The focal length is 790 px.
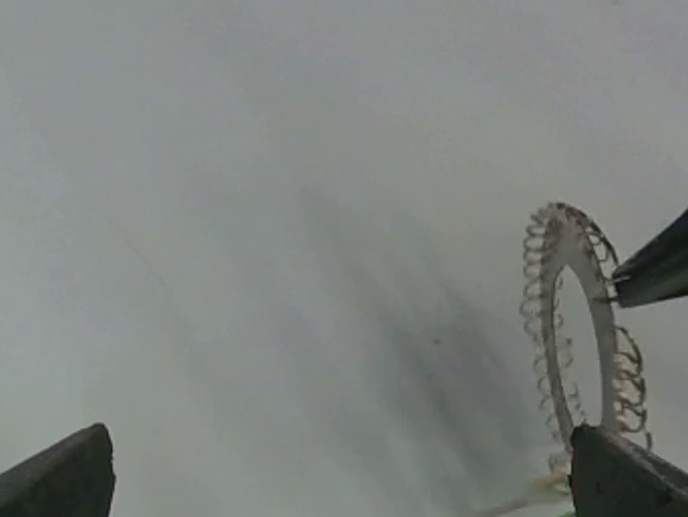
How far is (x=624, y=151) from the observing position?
61.3 centimetres

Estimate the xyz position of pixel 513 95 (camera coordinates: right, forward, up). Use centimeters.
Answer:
(13.1, 62.3, 12.4)

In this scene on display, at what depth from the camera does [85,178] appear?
19.65 inches

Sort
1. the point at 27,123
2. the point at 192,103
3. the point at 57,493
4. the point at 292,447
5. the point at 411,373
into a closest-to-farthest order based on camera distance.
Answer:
the point at 57,493, the point at 292,447, the point at 411,373, the point at 27,123, the point at 192,103

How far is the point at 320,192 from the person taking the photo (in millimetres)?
529

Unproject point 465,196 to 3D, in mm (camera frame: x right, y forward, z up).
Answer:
(84, 553, 42)

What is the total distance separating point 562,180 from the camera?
582 millimetres

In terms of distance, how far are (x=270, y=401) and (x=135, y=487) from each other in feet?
0.286

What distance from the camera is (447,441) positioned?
440 millimetres

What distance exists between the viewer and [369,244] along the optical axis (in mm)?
511

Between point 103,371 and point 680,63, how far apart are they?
0.548 m

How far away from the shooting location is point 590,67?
0.664m

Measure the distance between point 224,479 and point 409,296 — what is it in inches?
6.47

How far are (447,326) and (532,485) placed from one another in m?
0.109

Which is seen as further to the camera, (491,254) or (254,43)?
(254,43)

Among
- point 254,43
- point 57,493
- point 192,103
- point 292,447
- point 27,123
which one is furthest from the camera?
point 254,43

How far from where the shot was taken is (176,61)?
1.864 feet

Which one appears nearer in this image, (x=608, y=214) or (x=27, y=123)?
(x=27, y=123)

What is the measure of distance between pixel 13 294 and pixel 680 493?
412mm

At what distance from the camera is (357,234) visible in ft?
1.688

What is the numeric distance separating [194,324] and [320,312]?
0.076m

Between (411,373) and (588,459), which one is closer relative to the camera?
(588,459)

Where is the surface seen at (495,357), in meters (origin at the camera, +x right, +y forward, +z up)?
(0.093, 0.479, -0.061)
